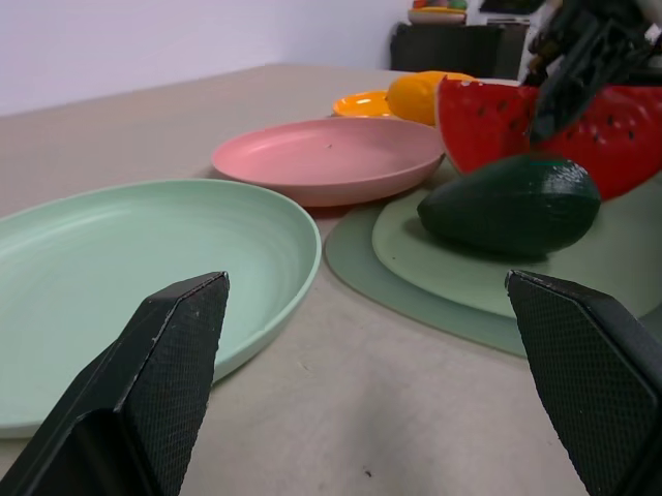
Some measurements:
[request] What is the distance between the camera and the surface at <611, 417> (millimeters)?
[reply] 65 millimeters.
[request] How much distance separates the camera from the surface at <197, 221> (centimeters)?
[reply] 26.5 centimeters.
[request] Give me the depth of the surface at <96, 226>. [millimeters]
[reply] 266 millimeters.
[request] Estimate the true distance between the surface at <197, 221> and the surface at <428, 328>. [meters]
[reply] 0.164 meters.
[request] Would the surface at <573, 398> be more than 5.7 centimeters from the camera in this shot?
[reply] Yes.
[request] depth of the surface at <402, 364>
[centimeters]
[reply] 16.3 centimeters.
